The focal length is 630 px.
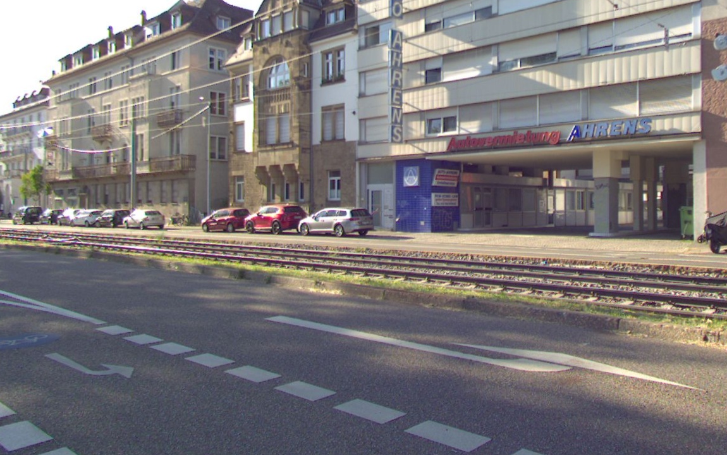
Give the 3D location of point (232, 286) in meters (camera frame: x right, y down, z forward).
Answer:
(-2.16, 0.95, 10.80)

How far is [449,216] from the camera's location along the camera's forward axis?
35.0 metres

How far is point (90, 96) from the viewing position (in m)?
66.6

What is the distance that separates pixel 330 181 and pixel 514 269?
25.5 m

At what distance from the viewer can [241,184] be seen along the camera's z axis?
4721cm

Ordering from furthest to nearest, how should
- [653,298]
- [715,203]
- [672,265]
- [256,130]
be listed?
[256,130] → [715,203] → [672,265] → [653,298]

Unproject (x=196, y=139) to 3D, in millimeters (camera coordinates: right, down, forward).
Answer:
(-13640, -7070, 52804)

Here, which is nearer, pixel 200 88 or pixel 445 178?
pixel 445 178

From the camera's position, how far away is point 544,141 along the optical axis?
2834cm

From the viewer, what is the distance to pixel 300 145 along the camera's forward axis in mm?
40335

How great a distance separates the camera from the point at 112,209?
62.7m

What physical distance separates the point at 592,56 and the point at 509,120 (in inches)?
195

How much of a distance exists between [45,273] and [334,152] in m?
26.7

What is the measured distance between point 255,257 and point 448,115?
51.7 ft

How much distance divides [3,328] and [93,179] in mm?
60695

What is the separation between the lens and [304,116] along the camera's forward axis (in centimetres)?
4058

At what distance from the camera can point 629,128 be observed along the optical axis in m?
25.2

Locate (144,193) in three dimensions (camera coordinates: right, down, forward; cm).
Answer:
(-1942, -299, 5786)

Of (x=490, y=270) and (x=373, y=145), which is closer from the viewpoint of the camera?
(x=490, y=270)

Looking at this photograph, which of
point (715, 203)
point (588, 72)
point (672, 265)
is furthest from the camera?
point (588, 72)

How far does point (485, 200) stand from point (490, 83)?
916 centimetres

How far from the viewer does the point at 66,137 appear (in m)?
68.5

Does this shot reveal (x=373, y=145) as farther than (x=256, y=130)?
No
